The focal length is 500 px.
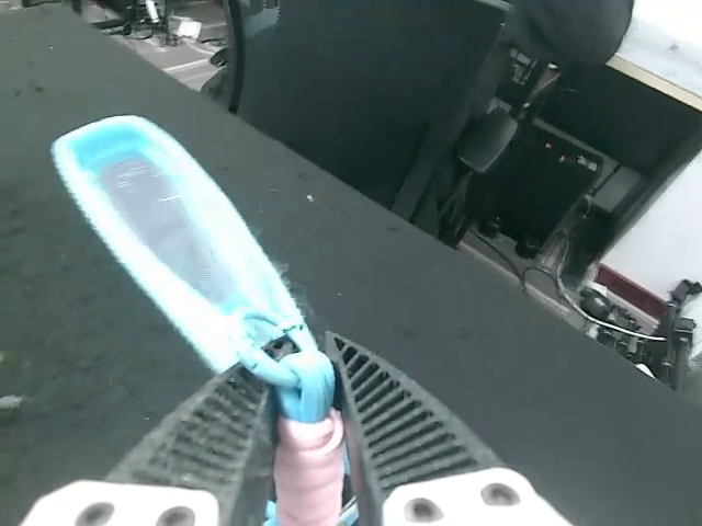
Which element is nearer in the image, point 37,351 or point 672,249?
point 37,351

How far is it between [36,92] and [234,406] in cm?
49.8

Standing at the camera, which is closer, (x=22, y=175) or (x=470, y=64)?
(x=22, y=175)

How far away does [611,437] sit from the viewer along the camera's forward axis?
380mm

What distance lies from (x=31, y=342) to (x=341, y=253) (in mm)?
236

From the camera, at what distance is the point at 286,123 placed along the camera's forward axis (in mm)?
762

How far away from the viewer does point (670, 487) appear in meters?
0.364

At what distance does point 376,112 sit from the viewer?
689 mm

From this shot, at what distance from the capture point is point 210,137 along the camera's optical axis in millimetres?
495

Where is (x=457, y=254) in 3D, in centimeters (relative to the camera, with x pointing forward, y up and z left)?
(47.4, 0.4, -10.8)

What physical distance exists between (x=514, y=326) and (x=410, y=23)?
0.385 meters

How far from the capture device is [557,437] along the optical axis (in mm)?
367

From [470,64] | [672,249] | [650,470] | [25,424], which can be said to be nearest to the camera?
[25,424]

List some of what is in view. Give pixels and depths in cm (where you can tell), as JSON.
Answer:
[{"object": "dark chair", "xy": [362, 88], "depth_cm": 67.9}, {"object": "pouch", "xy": [165, 225]}]

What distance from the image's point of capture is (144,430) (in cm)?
29.5

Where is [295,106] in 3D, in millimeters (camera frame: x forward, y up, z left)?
(740, 226, 73)

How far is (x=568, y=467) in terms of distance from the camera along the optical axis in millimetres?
354

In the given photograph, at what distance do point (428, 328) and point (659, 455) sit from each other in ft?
0.648
